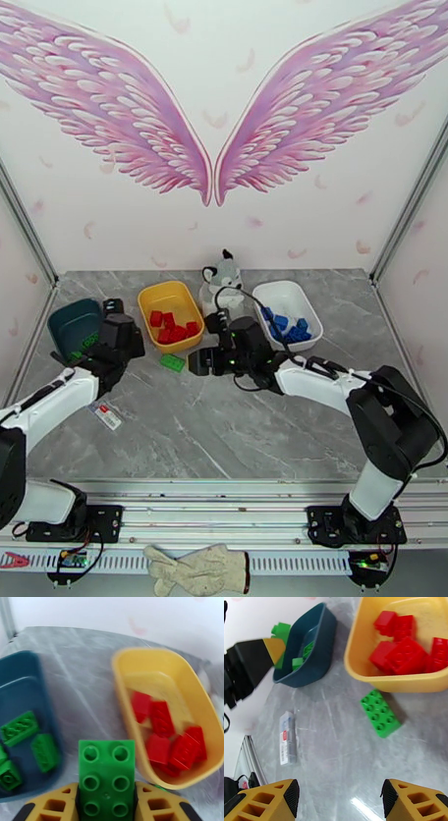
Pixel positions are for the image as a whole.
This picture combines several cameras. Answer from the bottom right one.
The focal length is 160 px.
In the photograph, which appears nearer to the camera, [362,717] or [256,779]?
[362,717]

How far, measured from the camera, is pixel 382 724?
0.190 meters

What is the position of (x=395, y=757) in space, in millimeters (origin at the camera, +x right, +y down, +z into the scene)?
(78, 62, 184)

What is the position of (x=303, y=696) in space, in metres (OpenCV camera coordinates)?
(-0.077, -0.029, 0.362)

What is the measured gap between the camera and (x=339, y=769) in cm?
23.4

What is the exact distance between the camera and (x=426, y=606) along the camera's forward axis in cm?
20.4

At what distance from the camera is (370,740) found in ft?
0.713

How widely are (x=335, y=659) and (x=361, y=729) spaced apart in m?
0.174

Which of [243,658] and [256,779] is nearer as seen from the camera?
[243,658]

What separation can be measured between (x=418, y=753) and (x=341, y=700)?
0.161m

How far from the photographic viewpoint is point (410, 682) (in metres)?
0.141

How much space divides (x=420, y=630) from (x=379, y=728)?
180mm

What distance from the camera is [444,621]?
17.4 centimetres

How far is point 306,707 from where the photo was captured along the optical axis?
34.0cm

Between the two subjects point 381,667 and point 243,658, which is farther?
point 381,667

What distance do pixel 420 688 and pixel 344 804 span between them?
19.6 cm

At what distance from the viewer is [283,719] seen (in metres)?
0.359

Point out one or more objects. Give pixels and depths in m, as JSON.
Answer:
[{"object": "small white-and-red tag", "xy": [285, 736], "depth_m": 0.330}, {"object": "loose green brick", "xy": [380, 713], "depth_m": 0.196}]
